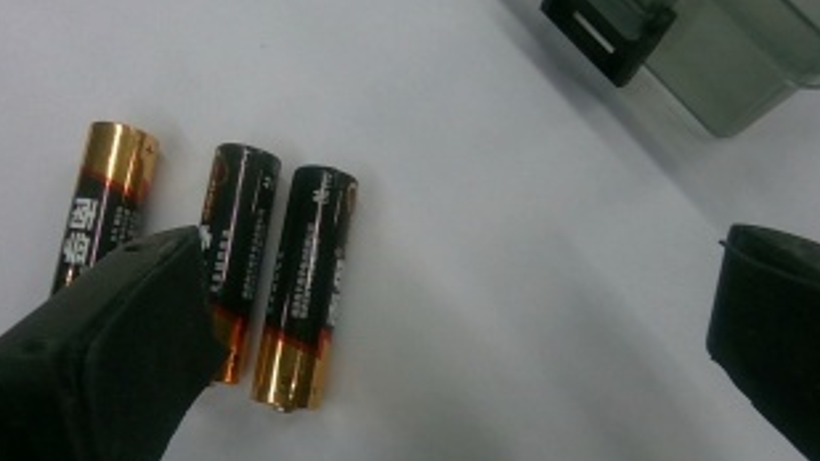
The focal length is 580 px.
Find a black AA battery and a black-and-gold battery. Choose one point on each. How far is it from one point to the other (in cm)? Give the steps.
Black AA battery: at (245, 165), depth ≈ 12.0 cm
Black-and-gold battery: at (293, 366), depth ≈ 11.3 cm
Gap in the image plane ≈ 4.2 cm
Depth gap = 12.0 − 11.3 = 0.7 cm
Straight-line distance = √(gap in the image plane² + depth gap²) = √(4.2² + 0.7²) = 4.3 cm
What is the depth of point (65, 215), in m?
0.131
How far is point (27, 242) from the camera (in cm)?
13.0
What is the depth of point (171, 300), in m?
0.079
